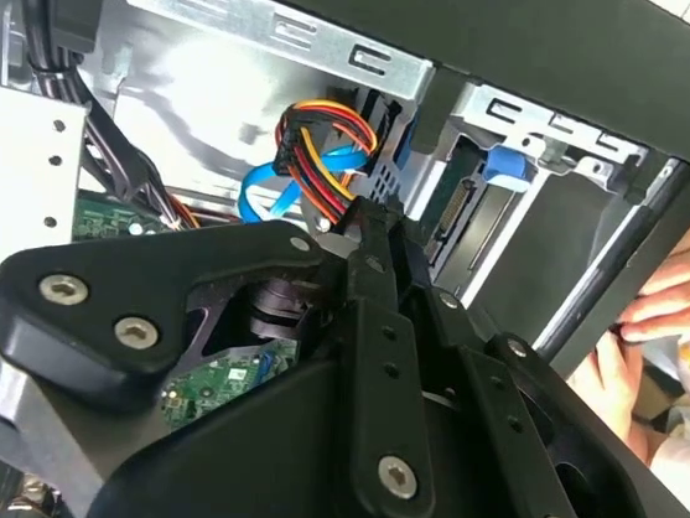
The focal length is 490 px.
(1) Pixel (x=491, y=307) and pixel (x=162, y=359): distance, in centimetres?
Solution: Roughly 24.5 centimetres.
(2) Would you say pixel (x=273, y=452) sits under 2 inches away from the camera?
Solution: No.
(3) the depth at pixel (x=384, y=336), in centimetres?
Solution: Roughly 9.2 centimetres.
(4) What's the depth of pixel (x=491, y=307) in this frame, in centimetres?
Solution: Roughly 28.6 centimetres.
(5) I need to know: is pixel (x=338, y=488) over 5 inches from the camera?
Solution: No.
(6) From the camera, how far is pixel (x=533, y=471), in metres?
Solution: Roughly 0.074 metres.
